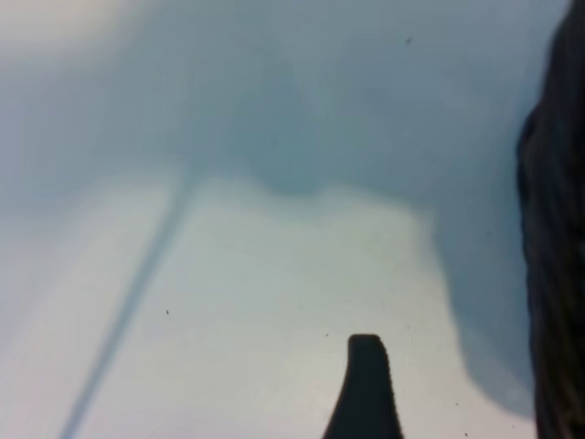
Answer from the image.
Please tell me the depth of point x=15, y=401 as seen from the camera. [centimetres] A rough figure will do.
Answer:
approx. 23 centimetres
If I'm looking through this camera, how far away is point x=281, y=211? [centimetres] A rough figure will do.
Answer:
approx. 21 centimetres
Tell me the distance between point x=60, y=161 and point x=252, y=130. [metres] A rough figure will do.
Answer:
approx. 0.09 metres
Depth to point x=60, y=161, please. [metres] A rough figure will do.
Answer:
approx. 0.22 metres
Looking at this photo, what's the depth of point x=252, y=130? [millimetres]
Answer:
approx. 213 millimetres
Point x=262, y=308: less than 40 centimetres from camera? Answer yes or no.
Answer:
yes
